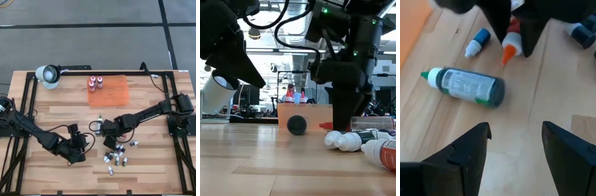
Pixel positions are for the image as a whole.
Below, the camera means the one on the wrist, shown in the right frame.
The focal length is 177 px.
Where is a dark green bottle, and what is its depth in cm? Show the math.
Position in the image: (469, 86)
Edge pixels: (459, 98), (465, 71)
Size in the image = √((465 − 459)² + (98 − 71)²) = 28 px
Physical size ≈ 3.2 cm
Distance = focal length × physical size ÷ size in the image = 177 × 3.2 ÷ 28 = 20.2 cm
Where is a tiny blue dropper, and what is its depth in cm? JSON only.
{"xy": [478, 42], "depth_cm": 24.4}
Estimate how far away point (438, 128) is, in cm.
21.5
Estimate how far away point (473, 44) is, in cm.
24.3
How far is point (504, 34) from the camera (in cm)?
23.4
